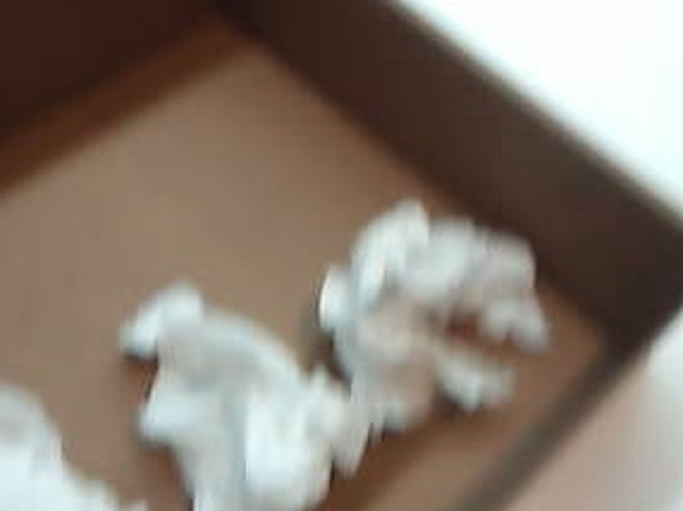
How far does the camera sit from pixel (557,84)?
approximately 0.372 m
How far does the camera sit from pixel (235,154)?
approximately 0.337 m
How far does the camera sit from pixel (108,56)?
approximately 0.339 m
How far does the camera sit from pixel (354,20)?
approximately 0.317 m
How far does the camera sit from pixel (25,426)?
approximately 0.252 m
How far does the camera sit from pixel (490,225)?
approximately 0.328 m
